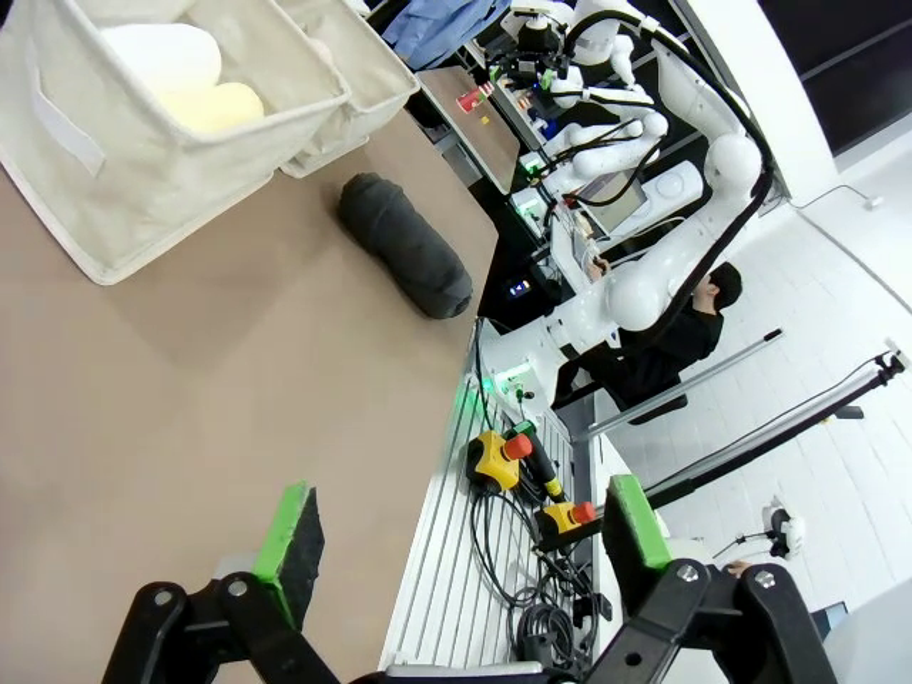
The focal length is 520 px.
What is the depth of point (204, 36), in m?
0.398
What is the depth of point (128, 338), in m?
0.303
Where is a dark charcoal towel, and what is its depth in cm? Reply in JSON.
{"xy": [378, 214], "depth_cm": 58.1}
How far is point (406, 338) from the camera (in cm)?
59.9
